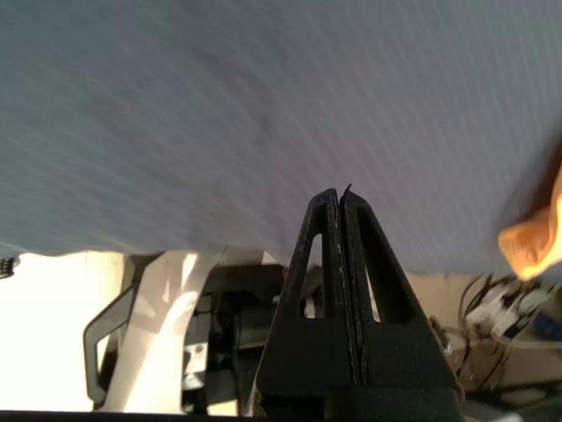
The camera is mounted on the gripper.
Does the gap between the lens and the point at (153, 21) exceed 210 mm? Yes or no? no
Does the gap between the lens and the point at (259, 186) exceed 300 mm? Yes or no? no
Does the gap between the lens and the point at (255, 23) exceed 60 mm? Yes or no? yes
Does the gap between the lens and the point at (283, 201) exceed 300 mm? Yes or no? no
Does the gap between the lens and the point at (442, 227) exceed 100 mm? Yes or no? yes
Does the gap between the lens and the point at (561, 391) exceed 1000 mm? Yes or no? no
